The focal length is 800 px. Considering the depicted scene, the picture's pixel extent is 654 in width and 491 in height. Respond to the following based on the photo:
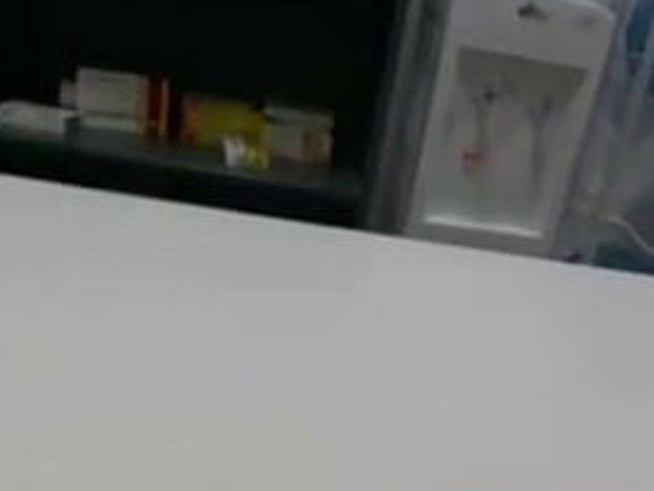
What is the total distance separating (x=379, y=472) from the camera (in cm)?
28.6

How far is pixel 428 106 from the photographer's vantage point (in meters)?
1.48

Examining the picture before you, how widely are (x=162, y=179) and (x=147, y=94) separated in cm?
22.1

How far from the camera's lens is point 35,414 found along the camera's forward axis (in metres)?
0.29

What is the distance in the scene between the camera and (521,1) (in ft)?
4.52

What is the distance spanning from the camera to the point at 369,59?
175.6 cm

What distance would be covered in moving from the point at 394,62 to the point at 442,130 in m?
0.20

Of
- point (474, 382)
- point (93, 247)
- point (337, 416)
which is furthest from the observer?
point (93, 247)

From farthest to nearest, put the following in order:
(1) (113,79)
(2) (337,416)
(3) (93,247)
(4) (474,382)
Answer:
(1) (113,79)
(3) (93,247)
(4) (474,382)
(2) (337,416)

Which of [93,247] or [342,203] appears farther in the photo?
[342,203]

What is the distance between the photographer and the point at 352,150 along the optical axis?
1766 millimetres

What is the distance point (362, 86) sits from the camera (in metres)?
1.77

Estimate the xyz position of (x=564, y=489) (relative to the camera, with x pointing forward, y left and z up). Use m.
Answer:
(0.290, -0.090, -0.092)

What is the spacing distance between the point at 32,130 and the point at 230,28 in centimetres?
45.2

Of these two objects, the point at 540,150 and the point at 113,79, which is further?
the point at 113,79

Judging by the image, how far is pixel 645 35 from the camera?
5.054 ft

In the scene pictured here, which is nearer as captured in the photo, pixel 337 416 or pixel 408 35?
pixel 337 416

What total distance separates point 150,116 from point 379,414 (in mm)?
1483

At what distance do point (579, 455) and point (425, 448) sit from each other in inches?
2.57

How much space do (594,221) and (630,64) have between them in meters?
0.42

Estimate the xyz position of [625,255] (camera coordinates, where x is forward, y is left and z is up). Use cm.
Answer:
(176.2, -67.5, -2.1)

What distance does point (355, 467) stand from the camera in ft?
0.94

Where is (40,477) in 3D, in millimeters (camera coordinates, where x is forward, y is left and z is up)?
(262, 92, -75)
